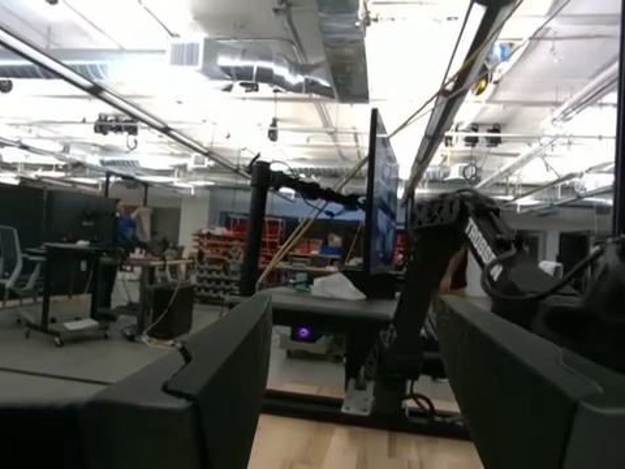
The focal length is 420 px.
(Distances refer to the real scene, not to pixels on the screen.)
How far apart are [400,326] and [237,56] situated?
320.0cm

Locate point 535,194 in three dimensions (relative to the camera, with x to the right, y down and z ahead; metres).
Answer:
(2.552, -0.453, 4.768)

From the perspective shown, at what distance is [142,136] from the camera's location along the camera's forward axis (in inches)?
200.10

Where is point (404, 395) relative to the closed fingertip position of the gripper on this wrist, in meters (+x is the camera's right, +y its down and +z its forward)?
(0.146, 0.256, 0.607)

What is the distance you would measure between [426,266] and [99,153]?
542.0 cm

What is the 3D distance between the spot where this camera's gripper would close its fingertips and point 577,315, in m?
0.27

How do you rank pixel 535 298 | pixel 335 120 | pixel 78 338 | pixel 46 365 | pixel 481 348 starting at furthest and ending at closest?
pixel 335 120 → pixel 78 338 → pixel 46 365 → pixel 535 298 → pixel 481 348

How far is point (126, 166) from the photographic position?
5209 millimetres

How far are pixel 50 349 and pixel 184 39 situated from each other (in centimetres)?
268.3

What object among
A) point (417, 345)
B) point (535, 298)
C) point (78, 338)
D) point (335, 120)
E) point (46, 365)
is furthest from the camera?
point (335, 120)

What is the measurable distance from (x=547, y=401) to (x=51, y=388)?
10.351ft

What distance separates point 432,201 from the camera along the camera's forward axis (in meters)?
0.55

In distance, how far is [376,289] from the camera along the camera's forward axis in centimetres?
108.1

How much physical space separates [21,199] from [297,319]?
4.31m

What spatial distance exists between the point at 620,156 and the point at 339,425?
59.2cm

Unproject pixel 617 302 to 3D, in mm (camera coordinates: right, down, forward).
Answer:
(205, 46, 277)

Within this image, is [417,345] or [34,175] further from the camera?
[34,175]

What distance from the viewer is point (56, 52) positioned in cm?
359.6

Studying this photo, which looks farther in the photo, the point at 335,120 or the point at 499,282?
the point at 335,120

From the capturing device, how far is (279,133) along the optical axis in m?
4.94

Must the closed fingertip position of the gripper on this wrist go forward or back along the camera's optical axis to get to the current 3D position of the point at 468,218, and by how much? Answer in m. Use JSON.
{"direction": "forward", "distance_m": 0.378}

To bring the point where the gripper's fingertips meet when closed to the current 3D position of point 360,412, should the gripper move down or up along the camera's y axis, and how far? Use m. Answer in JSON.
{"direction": "down", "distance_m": 0.279}

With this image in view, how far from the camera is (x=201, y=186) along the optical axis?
5.27 m

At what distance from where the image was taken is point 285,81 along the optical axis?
3.46m

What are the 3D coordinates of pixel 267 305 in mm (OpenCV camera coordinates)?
(-10, 17, 98)

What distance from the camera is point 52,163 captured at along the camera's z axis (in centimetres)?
523.1
